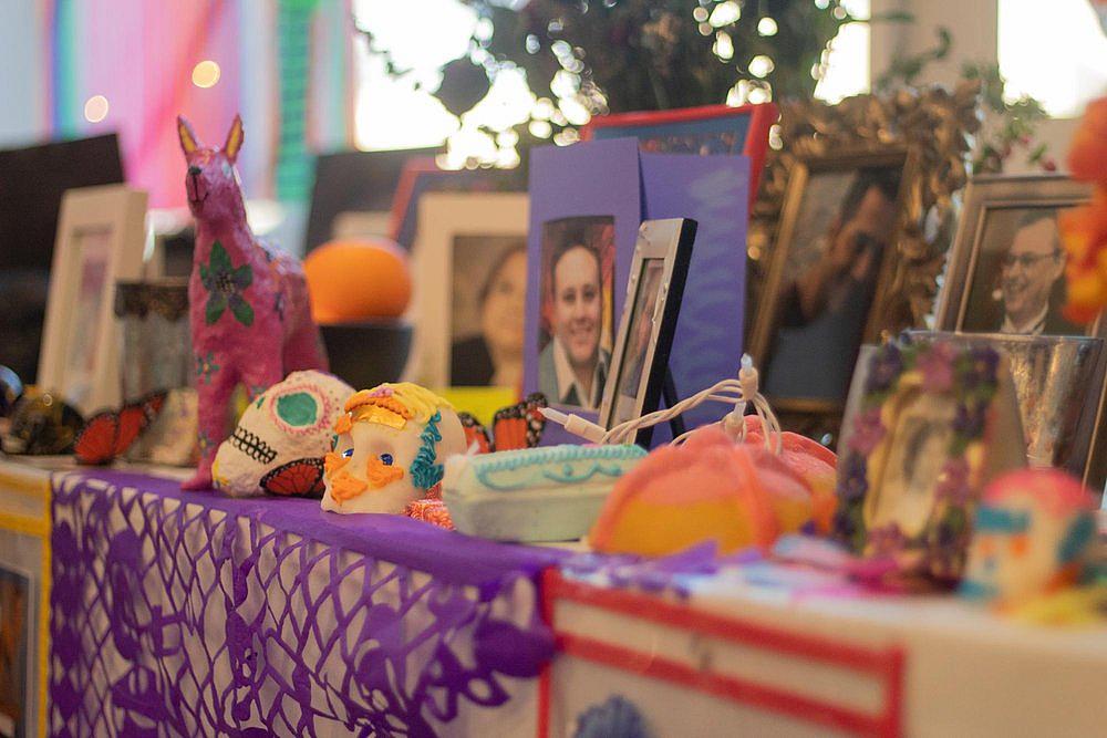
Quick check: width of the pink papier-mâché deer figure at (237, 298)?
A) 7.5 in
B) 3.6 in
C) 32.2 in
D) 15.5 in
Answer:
B
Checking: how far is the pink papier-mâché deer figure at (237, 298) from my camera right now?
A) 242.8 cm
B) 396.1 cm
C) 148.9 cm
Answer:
C
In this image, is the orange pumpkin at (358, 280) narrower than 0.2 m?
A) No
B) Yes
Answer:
B
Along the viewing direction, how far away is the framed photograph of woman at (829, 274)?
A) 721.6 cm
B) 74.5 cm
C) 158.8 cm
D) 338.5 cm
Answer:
C
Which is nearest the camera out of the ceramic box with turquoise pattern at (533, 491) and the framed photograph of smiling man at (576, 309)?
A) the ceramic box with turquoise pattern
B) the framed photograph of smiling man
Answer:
A
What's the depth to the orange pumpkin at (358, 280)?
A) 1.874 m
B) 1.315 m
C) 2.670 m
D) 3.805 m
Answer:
A
